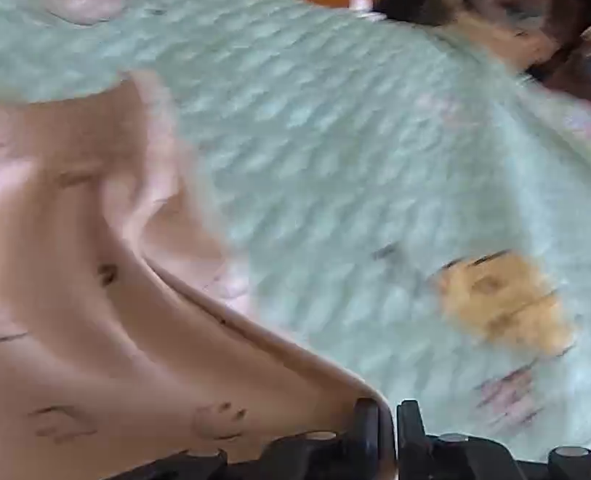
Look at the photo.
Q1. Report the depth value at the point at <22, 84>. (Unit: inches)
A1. 9.5 inches, roughly.

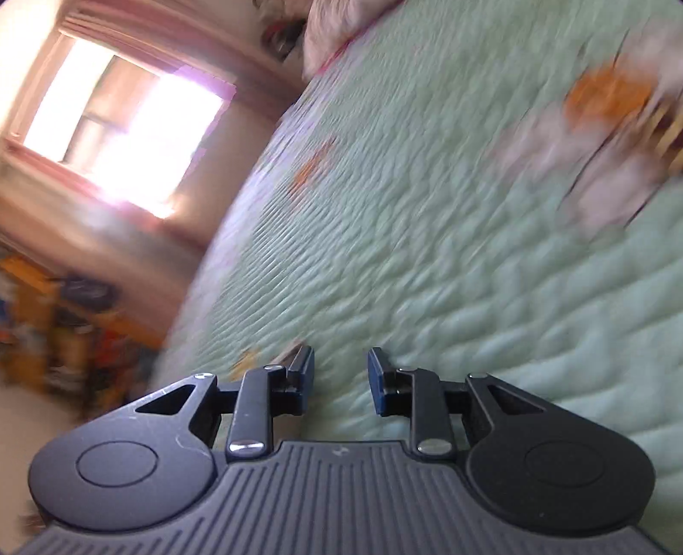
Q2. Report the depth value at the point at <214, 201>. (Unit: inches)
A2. 78.8 inches, roughly.

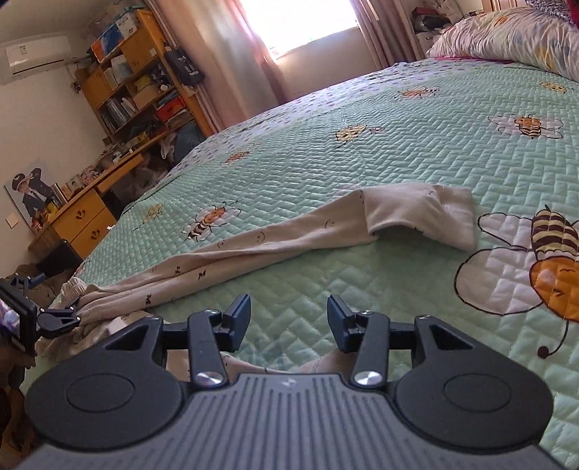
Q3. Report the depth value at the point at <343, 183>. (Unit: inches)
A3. 14.1 inches, roughly.

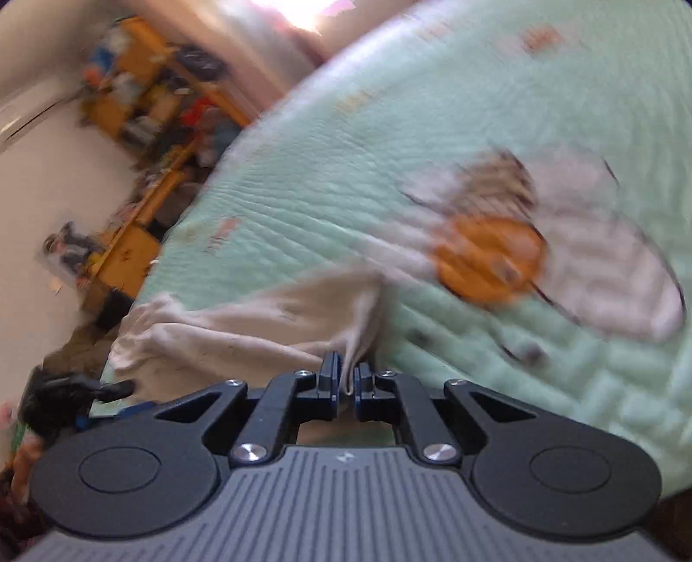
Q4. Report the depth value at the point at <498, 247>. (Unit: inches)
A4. 6.3 inches, roughly.

